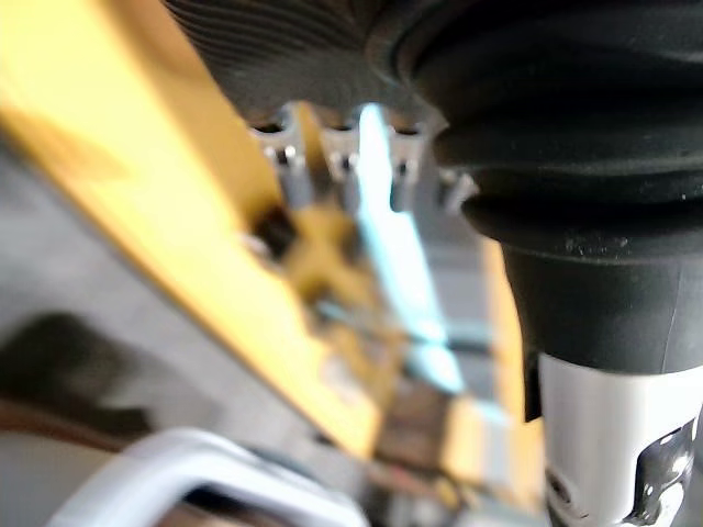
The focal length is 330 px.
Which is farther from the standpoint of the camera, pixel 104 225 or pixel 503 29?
pixel 104 225

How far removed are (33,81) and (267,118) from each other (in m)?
0.428

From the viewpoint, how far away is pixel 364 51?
7.1cm

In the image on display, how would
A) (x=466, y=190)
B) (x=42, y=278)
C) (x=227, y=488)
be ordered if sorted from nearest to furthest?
1. (x=466, y=190)
2. (x=227, y=488)
3. (x=42, y=278)

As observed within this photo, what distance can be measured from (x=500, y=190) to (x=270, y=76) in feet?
0.215

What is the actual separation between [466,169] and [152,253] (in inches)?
20.97

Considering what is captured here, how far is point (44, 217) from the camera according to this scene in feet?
1.773

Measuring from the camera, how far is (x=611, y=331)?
55mm

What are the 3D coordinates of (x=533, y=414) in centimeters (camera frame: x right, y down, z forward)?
(3.7, 3.1, 7.3)

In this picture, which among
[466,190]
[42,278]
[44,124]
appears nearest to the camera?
[466,190]

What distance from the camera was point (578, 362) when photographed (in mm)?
61

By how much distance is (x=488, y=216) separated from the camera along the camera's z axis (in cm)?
6.5

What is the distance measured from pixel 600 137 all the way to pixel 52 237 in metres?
0.746

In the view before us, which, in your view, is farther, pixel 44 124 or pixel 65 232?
pixel 65 232

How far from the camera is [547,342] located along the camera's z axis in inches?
2.52

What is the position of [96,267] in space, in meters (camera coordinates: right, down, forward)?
(-0.491, -0.011, 0.615)

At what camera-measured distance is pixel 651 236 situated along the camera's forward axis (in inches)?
1.80

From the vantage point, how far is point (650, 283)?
0.050 m

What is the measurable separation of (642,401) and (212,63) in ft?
0.373

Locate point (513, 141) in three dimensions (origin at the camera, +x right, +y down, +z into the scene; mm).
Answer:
(23, -20, 52)

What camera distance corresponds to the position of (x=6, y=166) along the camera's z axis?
1.619 feet

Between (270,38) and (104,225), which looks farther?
(104,225)
